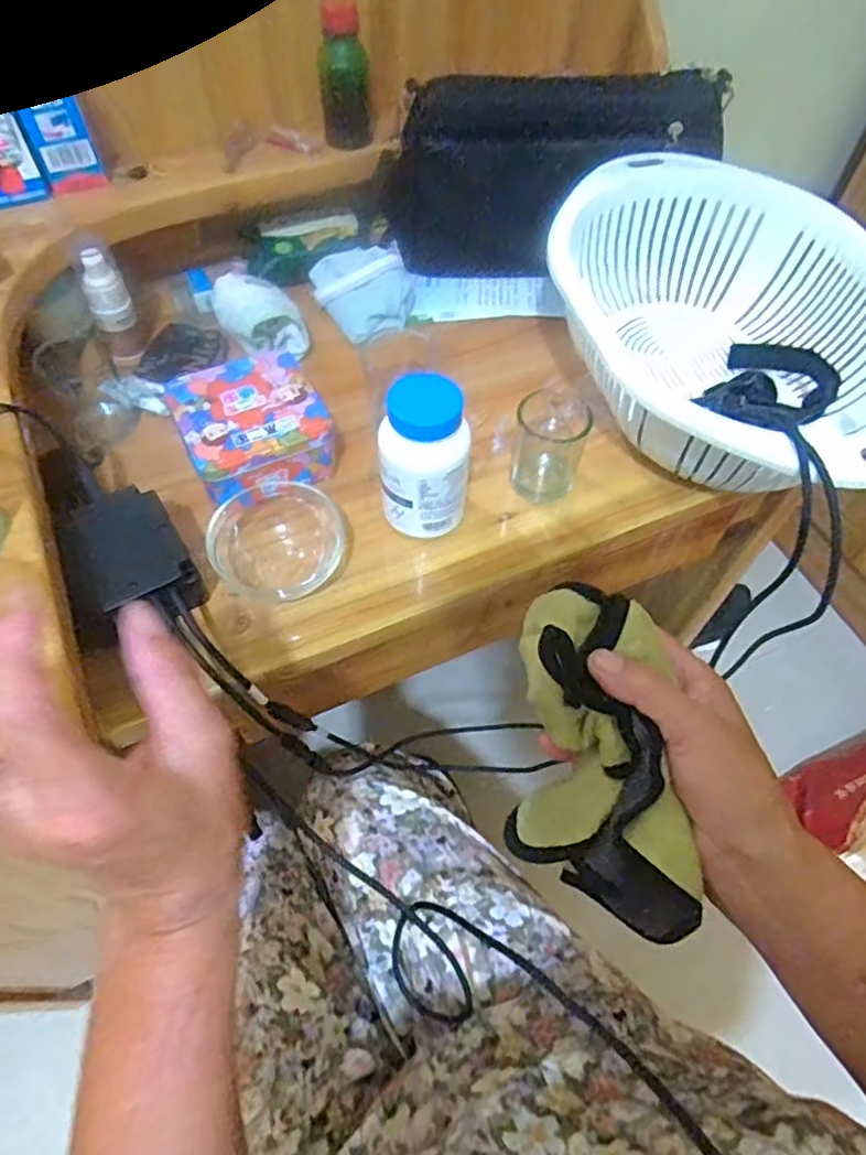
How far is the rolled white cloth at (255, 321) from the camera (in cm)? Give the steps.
Edge pixels: (216, 278), (304, 358)
Real size ≈ 10.1 cm
Size in pixels = √((304 - 216)² + (358 - 278)²) = 119 px
Focal length ≈ 670 px
Depth = focal length × real size / size in pixels = 670 × 10.1 / 119 = 56.9 cm
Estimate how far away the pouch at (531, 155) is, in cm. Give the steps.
Edge pixels: (387, 166), (722, 157)
Real size ≈ 30.0 cm
Size in pixels = √((722 - 387)² + (166 - 157)²) = 335 px
Depth = focal length × real size / size in pixels = 670 × 30.0 / 335 = 60.0 cm
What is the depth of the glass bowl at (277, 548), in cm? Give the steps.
Edge pixels: (205, 541), (348, 541)
Real size ≈ 10.0 cm
Size in pixels = 348 - 205 = 143 px
Depth = focal length × real size / size in pixels = 670 × 10.0 / 143 = 46.9 cm
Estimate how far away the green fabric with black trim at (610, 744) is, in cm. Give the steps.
Edge pixels: (583, 583), (645, 939)
Real size ≈ 19.3 cm
Size in pixels = √((645 - 583)² + (939 - 583)²) = 361 px
Depth = focal length × real size / size in pixels = 670 × 19.3 / 361 = 35.8 cm
